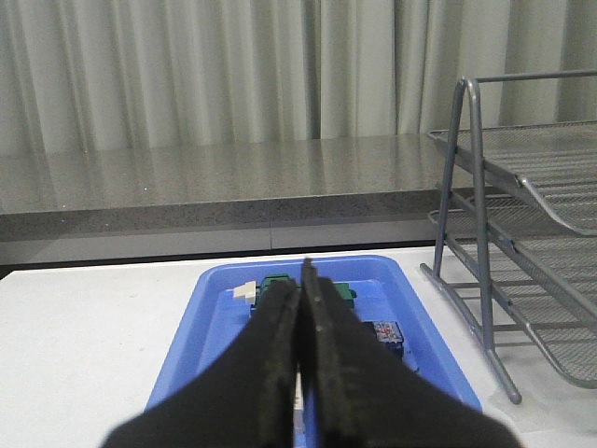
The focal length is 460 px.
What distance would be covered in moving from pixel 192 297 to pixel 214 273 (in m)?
0.061

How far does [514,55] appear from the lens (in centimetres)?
127.1

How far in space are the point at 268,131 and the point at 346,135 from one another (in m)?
0.229

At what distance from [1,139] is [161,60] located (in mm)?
503

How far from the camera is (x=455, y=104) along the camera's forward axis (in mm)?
484

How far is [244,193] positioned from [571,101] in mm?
1051

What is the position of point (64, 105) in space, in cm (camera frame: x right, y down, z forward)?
(-66.5, -27.6, 130.8)

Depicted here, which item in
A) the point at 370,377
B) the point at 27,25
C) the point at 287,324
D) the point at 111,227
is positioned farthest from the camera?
the point at 27,25

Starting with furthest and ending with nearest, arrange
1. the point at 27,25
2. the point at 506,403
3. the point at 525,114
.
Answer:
1. the point at 525,114
2. the point at 27,25
3. the point at 506,403

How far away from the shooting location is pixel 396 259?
0.699 meters

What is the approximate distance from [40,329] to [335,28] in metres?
1.009

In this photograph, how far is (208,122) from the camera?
129.1 cm

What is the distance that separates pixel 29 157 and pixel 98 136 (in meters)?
0.194

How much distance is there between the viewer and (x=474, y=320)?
1.579ft

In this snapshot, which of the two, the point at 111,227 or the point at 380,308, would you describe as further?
the point at 111,227

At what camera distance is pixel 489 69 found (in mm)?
1252

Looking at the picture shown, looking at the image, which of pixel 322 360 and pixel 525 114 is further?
pixel 525 114

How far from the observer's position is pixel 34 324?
0.576m

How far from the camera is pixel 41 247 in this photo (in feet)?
2.447

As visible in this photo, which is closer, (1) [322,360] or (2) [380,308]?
(1) [322,360]

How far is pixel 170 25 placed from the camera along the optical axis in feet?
4.135

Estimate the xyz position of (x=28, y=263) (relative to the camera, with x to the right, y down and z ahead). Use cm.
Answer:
(-44.4, 9.9, 75.6)

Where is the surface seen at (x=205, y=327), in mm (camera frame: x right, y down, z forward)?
(-108, 142, 527)
